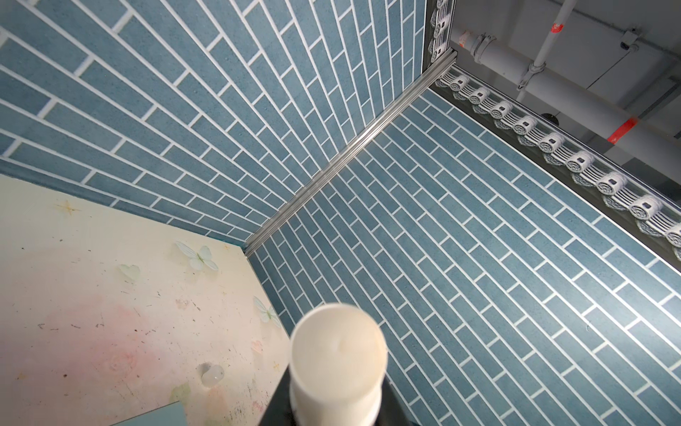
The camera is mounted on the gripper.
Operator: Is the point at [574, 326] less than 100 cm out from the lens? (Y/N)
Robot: Y
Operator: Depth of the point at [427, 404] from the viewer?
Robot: 60.3 cm
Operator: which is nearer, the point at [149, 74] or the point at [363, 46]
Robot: the point at [149, 74]
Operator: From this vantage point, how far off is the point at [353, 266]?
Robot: 74.2 cm
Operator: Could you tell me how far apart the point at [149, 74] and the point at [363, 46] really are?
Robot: 45.4 cm
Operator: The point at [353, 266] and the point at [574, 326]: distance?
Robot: 54.1 cm
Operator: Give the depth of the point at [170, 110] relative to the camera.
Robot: 43.5 cm
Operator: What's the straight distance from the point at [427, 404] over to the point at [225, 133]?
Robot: 77.9 cm
